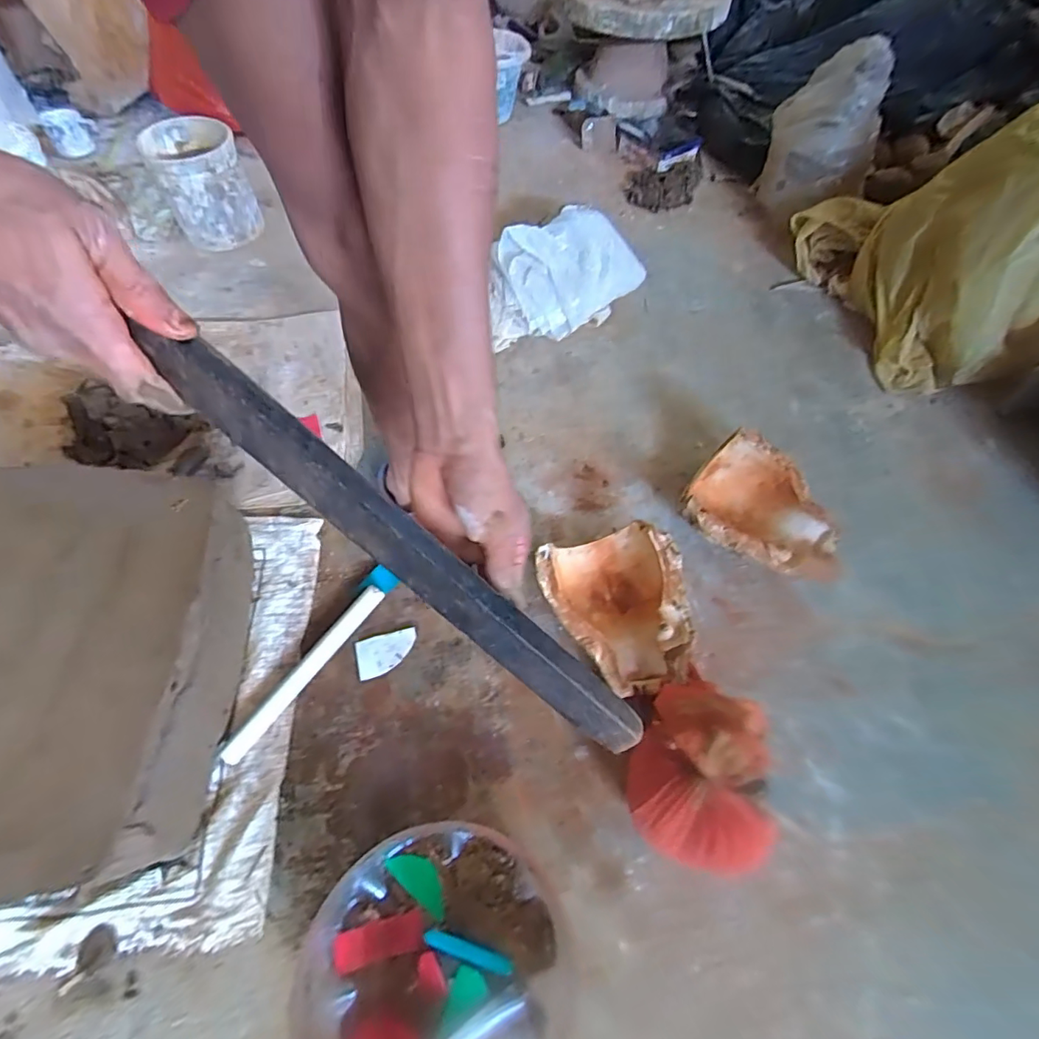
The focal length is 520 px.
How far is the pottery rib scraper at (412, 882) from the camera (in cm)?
56.5
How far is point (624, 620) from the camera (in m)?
0.675
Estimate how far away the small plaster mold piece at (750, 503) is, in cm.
78.7
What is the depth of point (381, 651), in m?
0.713
